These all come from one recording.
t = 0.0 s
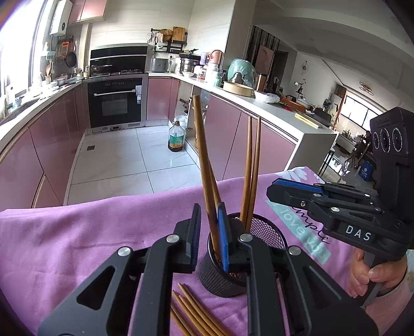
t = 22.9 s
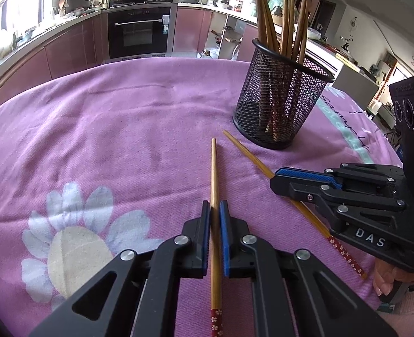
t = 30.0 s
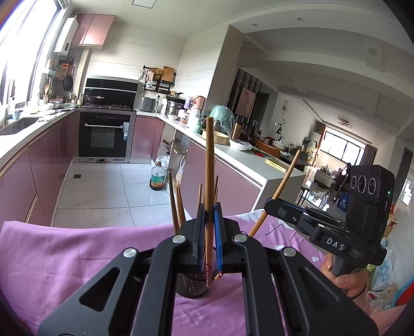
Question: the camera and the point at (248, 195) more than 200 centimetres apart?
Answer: No

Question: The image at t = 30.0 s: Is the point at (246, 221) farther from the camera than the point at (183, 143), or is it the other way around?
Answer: The point at (183, 143).

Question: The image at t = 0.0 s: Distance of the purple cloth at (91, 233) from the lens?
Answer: Looks like 18.2 centimetres.

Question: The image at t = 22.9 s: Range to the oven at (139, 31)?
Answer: Roughly 146.8 centimetres.

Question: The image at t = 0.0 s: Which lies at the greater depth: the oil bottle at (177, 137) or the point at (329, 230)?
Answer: The oil bottle at (177, 137), it's more distant.

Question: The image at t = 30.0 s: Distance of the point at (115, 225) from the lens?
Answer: Its depth is about 112.3 centimetres.

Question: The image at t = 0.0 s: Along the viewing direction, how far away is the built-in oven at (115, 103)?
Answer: About 170.4 centimetres from the camera.

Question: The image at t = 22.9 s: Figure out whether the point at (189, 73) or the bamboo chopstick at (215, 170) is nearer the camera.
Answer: the bamboo chopstick at (215, 170)

